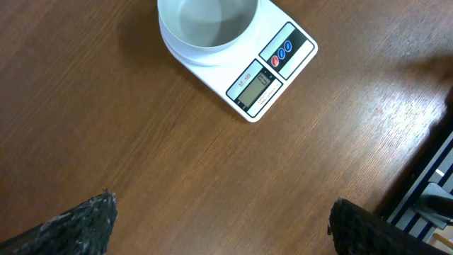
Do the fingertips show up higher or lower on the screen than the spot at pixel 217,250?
higher
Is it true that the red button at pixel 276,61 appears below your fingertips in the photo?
no
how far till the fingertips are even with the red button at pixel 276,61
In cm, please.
27.0 cm
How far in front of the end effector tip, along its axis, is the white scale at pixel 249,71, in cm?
26.0 cm
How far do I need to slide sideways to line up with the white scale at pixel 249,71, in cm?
right: 3.2 cm
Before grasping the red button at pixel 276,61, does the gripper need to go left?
no
